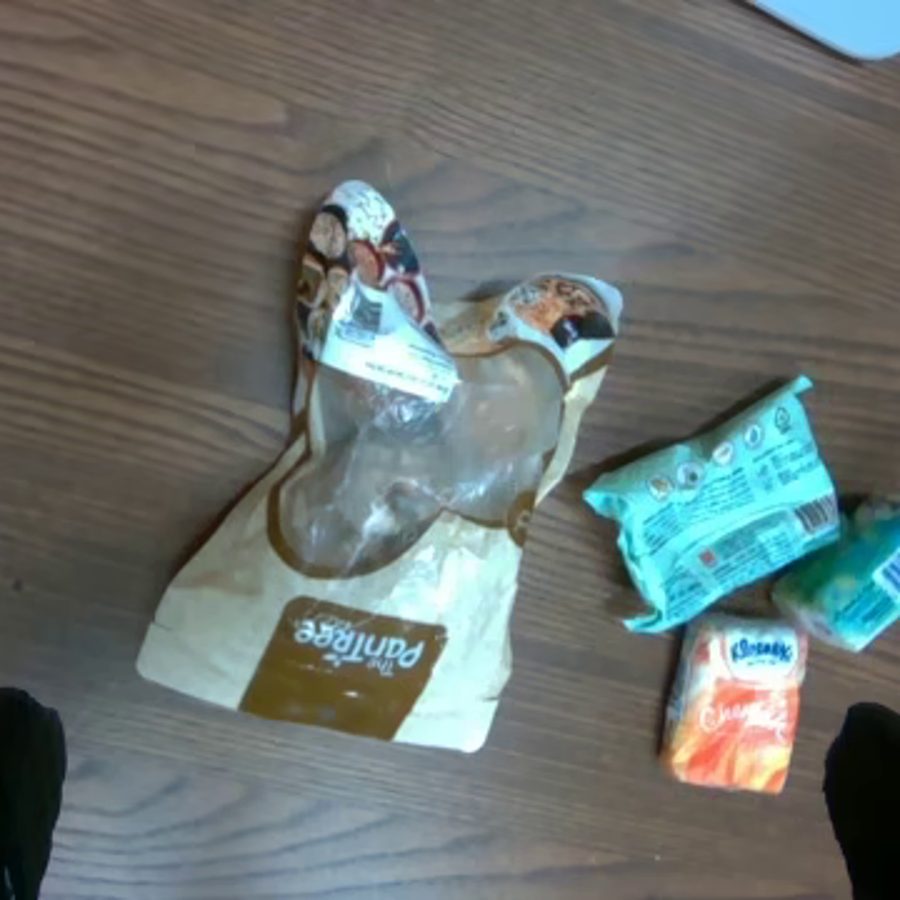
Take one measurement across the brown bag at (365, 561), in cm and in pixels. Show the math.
True size ≈ 18.6 cm
Edges: (302, 721), (469, 303)
Size in the image = √((469 − 302)² + (721 − 303)²) = 450 px
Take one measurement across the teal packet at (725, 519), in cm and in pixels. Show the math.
True size ≈ 6.9 cm
Edges: (685, 440), (755, 578)
Size in the image = √((755 − 685)² + (578 − 440)²) = 155 px
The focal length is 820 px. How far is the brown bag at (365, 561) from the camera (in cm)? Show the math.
Depth = focal length × true size / size in the image = 820 × 18.6 / 450 = 33.9 cm
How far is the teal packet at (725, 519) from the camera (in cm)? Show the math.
Depth = focal length × true size / size in the image = 820 × 6.9 / 155 = 36.5 cm
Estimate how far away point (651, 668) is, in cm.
38.0
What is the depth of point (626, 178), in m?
0.36
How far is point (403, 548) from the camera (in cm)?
32.1
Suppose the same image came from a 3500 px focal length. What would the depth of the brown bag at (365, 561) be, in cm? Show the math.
Depth = focal length × true size / size in the image = 3500 × 18.6 / 450 = 144.7 cm
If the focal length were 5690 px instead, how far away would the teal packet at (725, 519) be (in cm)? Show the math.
Depth = focal length × true size / size in the image = 5690 × 6.9 / 155 = 253.3 cm
